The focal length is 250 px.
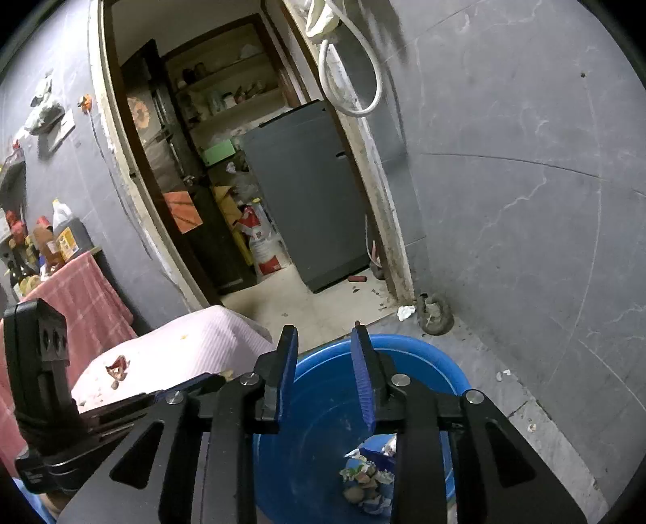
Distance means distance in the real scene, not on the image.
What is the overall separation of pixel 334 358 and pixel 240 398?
282 mm

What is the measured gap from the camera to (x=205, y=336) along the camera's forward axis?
321mm

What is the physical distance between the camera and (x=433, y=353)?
0.26 m

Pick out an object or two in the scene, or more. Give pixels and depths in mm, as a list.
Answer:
- pink bench [194, 342]: 307 mm

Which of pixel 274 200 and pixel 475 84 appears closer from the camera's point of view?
pixel 475 84

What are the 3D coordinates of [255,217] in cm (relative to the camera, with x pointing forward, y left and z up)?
(160.6, 43.5, 34.9)

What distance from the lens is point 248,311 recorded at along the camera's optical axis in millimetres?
1407

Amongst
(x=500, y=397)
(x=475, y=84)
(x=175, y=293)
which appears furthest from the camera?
(x=175, y=293)

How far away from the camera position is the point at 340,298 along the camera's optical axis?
1175 millimetres

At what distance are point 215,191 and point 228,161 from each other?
0.25 meters

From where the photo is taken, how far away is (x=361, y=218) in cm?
116.5

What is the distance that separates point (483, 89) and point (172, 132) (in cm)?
162.1

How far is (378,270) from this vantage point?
1198 mm

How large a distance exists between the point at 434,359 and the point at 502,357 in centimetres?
52.8

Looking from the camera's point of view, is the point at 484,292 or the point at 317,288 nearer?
the point at 484,292

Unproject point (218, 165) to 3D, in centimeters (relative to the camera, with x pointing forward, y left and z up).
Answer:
(153.8, 71.9, 73.7)

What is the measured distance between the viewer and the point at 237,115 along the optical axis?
62.80 inches

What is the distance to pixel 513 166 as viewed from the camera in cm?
31.6
